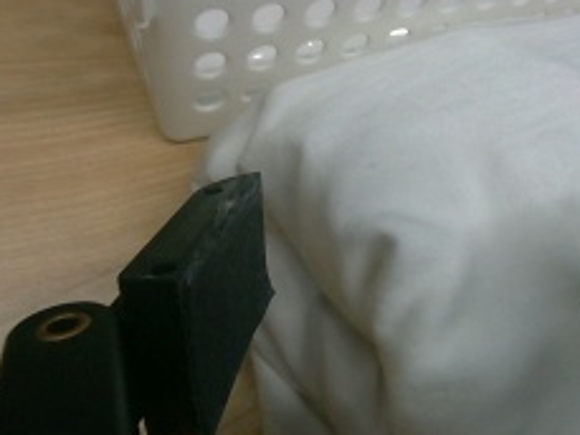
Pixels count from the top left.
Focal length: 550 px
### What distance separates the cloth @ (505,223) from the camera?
approximately 10.6 cm

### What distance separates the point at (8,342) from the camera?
approximately 7.1 cm

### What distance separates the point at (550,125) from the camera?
approximately 13.3 cm

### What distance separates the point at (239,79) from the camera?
approximately 16.6 cm

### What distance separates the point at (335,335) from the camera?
approximately 12.7 cm

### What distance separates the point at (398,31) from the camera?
approximately 16.9 cm

